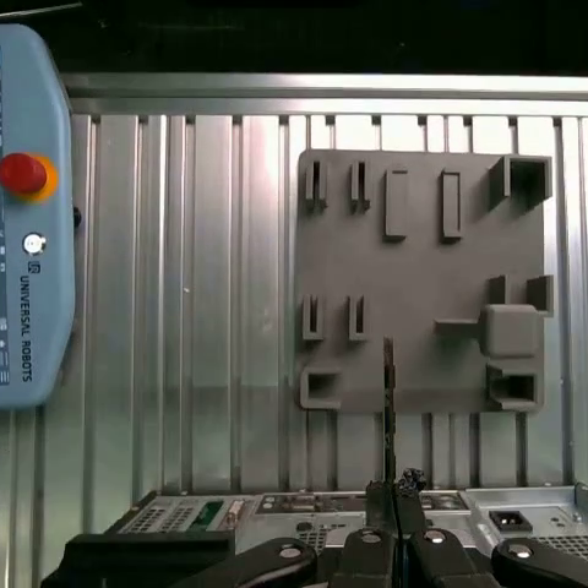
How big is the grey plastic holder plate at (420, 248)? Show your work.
True size ~ 21.7 cm
Edges: (421, 412), (426, 154)
Size in the image = sqrt((426 - 421)**2 + (412 - 154)**2) = 258 px
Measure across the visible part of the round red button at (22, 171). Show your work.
True size ~ 2.8 cm
Edges: (22, 153), (22, 192)
Size in the image = 192 - 153 = 39 px
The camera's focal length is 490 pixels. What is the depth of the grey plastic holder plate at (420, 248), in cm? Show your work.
Distance from the camera = focal length * true size / size in the image = 490 * 21.7 / 258 = 41.2 cm
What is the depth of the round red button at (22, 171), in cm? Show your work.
Distance from the camera = focal length * true size / size in the image = 490 * 2.8 / 39 = 35.2 cm
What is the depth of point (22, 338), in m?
0.362
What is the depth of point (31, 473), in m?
0.392
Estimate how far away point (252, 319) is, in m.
0.404
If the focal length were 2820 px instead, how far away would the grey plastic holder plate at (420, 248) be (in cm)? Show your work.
Distance from the camera = focal length * true size / size in the image = 2820 * 21.7 / 258 = 237.2 cm
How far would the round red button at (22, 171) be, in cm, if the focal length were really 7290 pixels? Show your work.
Distance from the camera = focal length * true size / size in the image = 7290 * 2.8 / 39 = 523.4 cm
